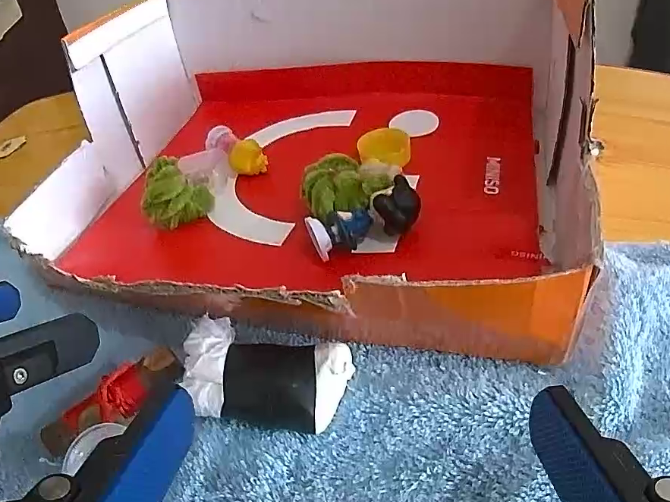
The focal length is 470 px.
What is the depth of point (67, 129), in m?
0.41
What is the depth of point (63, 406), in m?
0.18
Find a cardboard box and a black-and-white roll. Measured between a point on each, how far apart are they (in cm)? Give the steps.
Cardboard box: at (428, 14), depth ≈ 27.0 cm
Black-and-white roll: at (280, 387), depth ≈ 15.5 cm
Offset in the image plane ≈ 21.5 cm
Depth offset = 27.0 - 15.5 = 11.5 cm
Total distance = sqrt(offset in the image plane^2 + depth offset^2) = sqrt(21.5^2 + 11.5^2) = 24.4 cm
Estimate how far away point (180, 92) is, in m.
0.34
